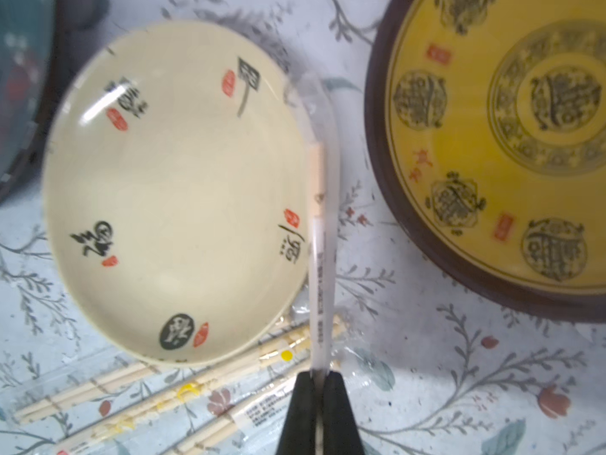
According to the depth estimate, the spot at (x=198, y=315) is 151mm from the camera.
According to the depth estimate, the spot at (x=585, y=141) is 106mm from the camera.
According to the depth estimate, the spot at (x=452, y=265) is 107mm from the camera.
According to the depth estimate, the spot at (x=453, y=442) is 124mm from the camera.
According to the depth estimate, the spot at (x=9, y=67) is 178mm from the camera.
